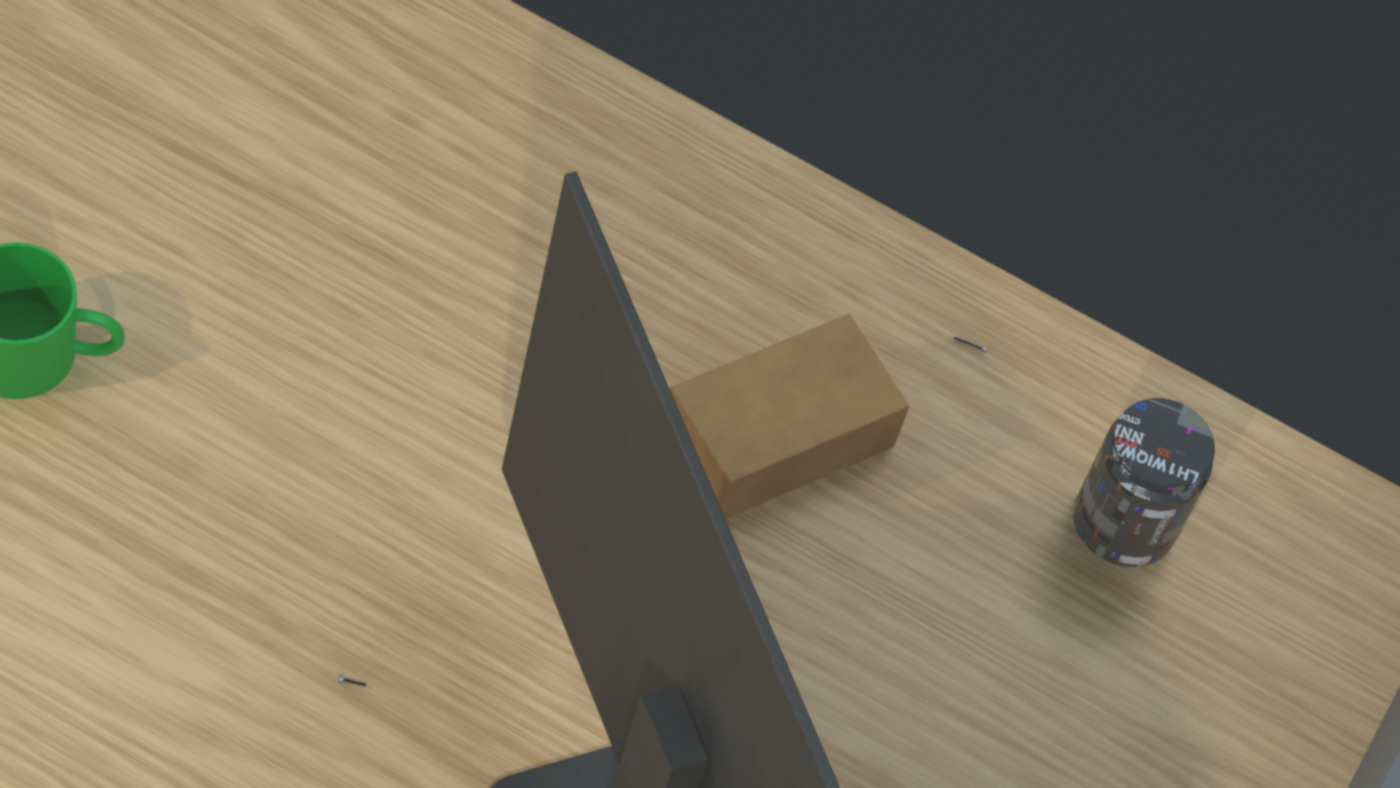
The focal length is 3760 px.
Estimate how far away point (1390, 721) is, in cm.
268.9
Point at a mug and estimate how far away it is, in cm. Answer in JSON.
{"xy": [42, 322], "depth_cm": 277.7}
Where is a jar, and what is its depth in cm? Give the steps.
Position in the image: (1144, 482)
Edge pixels: (1095, 457), (1193, 506)
Apparent size = sqrt((1193 - 1095)**2 + (506 - 457)**2) = 110 px
True size ~ 8.0 cm
Depth = focal length * true size / apparent size = 3760 * 8.0 / 110 = 273.5 cm
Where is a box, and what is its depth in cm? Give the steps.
Position in the image: (790, 414)
Edge pixels: (767, 347), (823, 476)
Apparent size = sqrt((823 - 767)**2 + (476 - 347)**2) = 141 px
True size ~ 10.5 cm
Depth = focal length * true size / apparent size = 3760 * 10.5 / 141 = 280.0 cm
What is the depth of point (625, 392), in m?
2.351
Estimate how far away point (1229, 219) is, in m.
4.014
